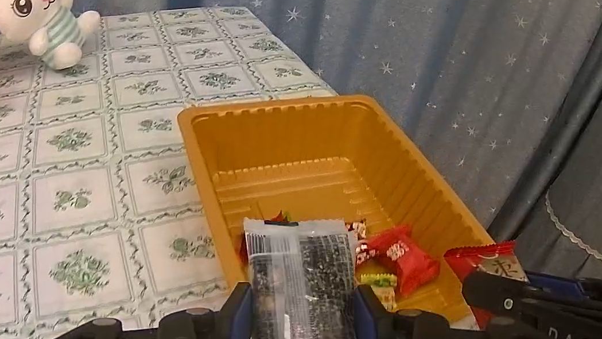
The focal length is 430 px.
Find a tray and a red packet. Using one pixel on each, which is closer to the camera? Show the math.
Tray: pixel (312, 159), depth: about 46.8 cm
Red packet: pixel (395, 250), depth: about 36.3 cm
Compare the depths: 36.3 < 46.8
Closer to the camera: red packet
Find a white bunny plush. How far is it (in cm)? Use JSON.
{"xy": [28, 8], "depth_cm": 43.7}
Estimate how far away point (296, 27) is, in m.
0.919
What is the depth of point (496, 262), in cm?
22.0
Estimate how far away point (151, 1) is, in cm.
70.6
